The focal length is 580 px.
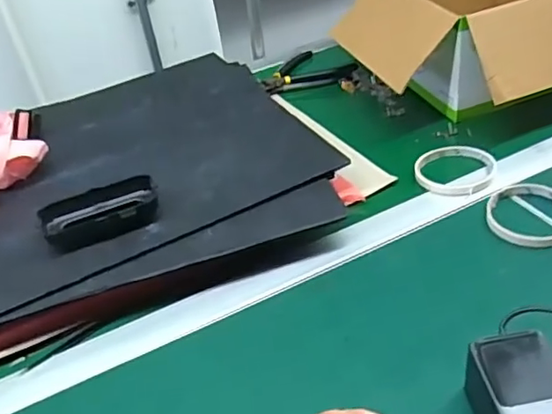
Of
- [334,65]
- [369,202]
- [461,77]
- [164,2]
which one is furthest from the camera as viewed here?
[164,2]

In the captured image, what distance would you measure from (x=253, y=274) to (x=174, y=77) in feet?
1.20

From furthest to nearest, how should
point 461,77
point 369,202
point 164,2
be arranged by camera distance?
1. point 164,2
2. point 461,77
3. point 369,202

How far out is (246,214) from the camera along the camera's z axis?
0.56 meters

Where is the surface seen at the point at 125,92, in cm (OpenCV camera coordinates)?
(-19.8, -15.1, 76.8)

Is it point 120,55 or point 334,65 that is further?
point 120,55

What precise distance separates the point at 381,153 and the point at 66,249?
0.37 meters

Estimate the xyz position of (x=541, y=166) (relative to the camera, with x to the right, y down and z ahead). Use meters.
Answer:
(0.284, -0.044, 0.614)

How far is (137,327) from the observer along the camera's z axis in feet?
1.69

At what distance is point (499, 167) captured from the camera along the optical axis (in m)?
0.62

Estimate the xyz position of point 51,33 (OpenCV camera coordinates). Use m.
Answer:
(-0.397, -0.308, 1.034)

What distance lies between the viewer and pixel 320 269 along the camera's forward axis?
0.54 m

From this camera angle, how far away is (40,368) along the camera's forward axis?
0.49 m

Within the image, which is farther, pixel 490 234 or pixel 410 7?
pixel 410 7

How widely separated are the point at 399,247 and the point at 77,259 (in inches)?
11.70

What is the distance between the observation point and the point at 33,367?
49.0cm

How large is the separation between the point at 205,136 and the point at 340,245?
0.24 m

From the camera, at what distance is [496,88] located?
631 mm

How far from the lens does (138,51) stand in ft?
3.67

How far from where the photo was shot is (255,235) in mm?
532

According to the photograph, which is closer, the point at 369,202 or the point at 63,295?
the point at 63,295

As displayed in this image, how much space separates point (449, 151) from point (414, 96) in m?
0.14
